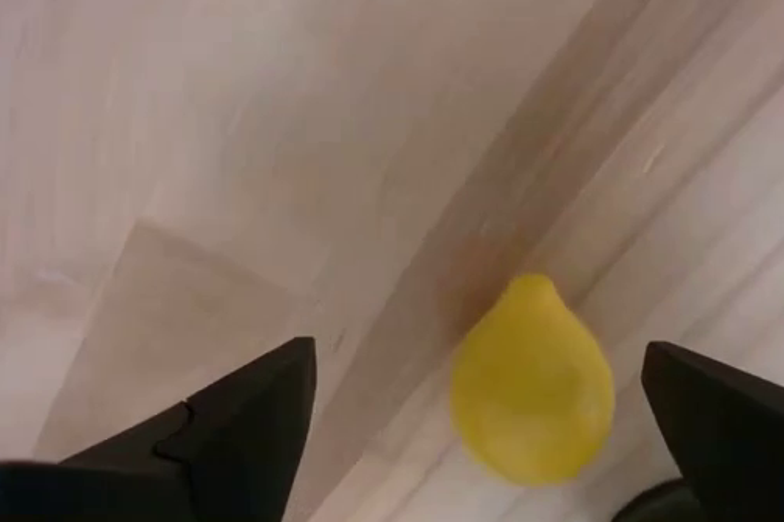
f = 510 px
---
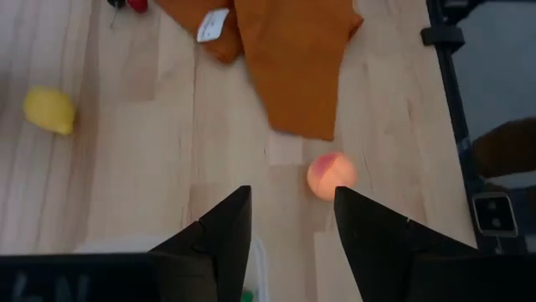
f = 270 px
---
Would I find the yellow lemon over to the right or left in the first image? right
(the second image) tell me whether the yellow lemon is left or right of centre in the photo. left
